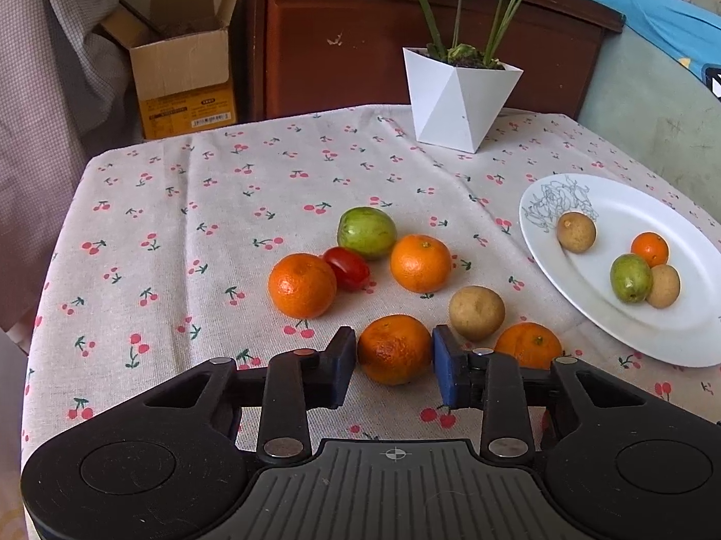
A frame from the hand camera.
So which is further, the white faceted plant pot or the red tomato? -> The white faceted plant pot.
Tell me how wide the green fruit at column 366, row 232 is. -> 3.2 cm.
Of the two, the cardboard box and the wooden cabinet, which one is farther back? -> The cardboard box.
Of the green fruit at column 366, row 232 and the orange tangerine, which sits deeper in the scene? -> The green fruit.
